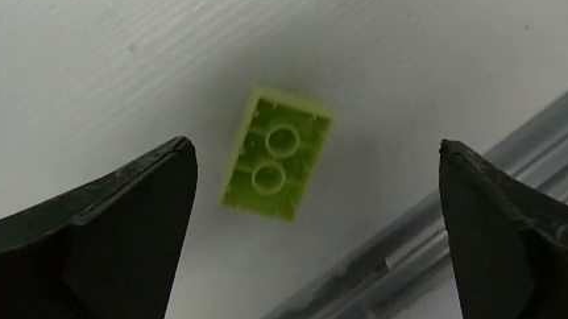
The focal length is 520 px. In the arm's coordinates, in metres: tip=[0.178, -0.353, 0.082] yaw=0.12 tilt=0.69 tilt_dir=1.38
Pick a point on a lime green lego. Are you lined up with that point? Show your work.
Lime green lego: pixel (284, 131)
Where the gripper would land if lowered straight down: (288, 107)
Offset right in the image ≈ -0.001 m
Offset up in the image ≈ -0.010 m
Image right, in the arm's axes = (cos(yaw), sin(yaw)) = (cos(0.12), sin(0.12)) = (0.993, 0.120)
Image up, in the arm's axes = (-sin(yaw), cos(yaw)) = (-0.120, 0.993)
Move = offset right × image right + offset up × image up = -0.001 × (0.993, 0.120) + (-0.010) × (-0.120, 0.993) = (0.000, -0.010) m
Goal = tip + move = (0.178, -0.353) + (0.000, -0.010) = (0.178, -0.363) m
Distance to move = √(0.000² + (-0.010)²) = 0.010 m
Lined up (within 0.02 m)? 0.010 < 0.02, so yes
